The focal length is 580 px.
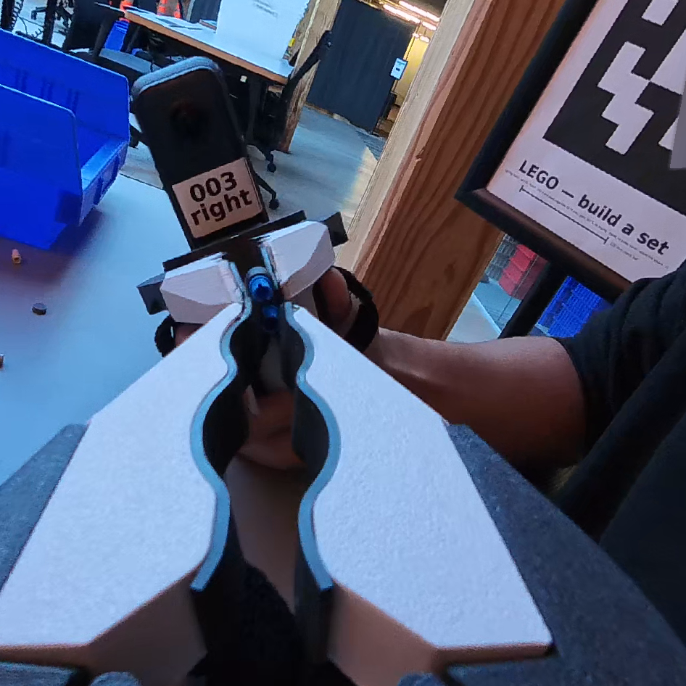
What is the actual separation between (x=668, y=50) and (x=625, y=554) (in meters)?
0.444

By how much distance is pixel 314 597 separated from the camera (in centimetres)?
7.2

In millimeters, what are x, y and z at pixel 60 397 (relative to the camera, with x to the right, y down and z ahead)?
(-144, 29, 279)

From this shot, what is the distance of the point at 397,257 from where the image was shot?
84.4cm

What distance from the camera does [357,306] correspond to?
0.248m

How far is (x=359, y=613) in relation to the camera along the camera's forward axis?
0.067 meters

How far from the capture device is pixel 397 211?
814mm

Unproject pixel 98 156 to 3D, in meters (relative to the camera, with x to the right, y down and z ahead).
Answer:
(-0.206, -0.152, 0.474)

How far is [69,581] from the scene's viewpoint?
0.215 ft

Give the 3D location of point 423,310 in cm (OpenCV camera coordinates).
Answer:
(10.9, -4.3, 88.4)

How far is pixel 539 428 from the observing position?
0.410 m

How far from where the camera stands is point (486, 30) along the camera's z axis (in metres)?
0.730

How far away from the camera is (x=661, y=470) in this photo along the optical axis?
0.293 metres
